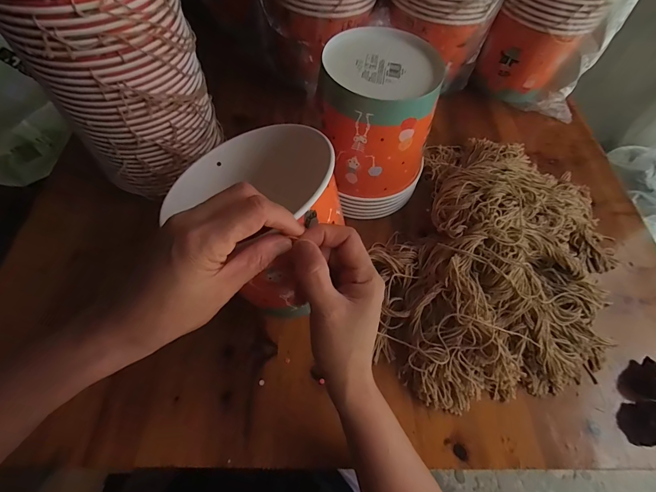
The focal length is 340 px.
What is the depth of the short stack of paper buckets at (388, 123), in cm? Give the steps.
Edges: (395, 28), (348, 218)
True span ~ 24.3 cm
Span in pixels = sqrt((395 - 348)**2 + (218 - 28)**2) = 196 px
Depth = focal length * true span / span in pixels = 340 * 24.3 / 196 = 42.2 cm
